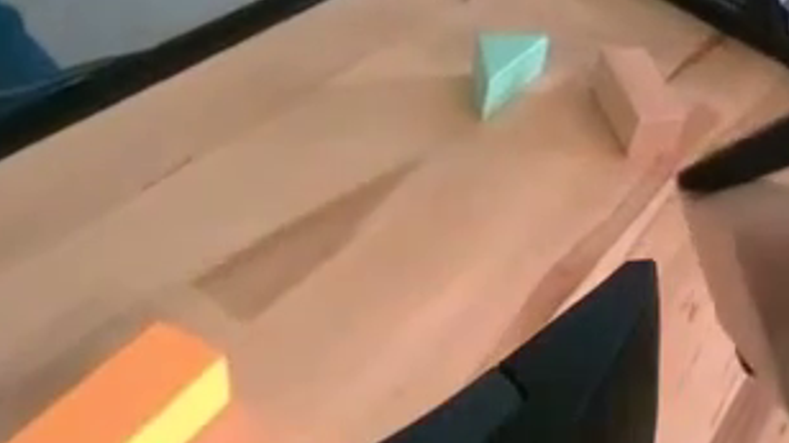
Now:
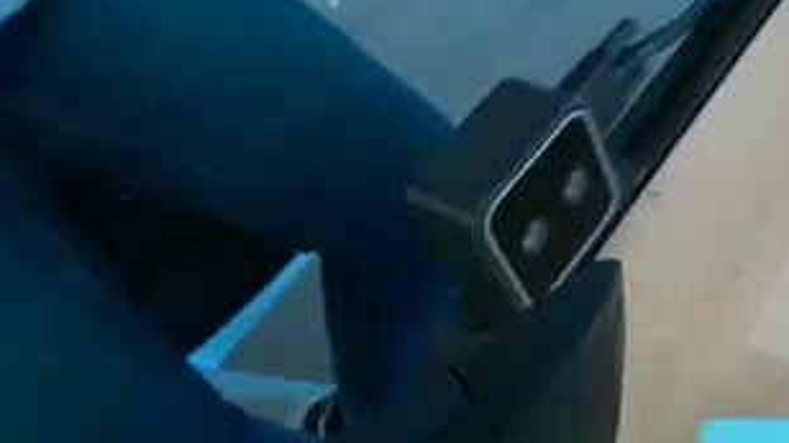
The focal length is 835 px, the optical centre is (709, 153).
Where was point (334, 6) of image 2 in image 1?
out of view
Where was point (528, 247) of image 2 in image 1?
out of view
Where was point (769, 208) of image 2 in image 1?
[2, 244]
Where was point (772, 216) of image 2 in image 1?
[0, 249]
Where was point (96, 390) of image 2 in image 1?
out of view
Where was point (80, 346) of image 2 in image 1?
out of view
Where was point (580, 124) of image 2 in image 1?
out of view
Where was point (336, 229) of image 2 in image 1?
out of view
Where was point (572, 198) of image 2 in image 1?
out of view
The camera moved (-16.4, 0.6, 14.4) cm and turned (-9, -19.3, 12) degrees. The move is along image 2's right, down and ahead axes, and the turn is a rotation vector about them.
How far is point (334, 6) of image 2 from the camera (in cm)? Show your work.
In image 1: out of view, so can't triangulate
Depth by eye ≈ 157.8 cm
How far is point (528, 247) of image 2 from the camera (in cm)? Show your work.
In image 1: out of view, so can't triangulate
Depth by eye ≈ 21.0 cm
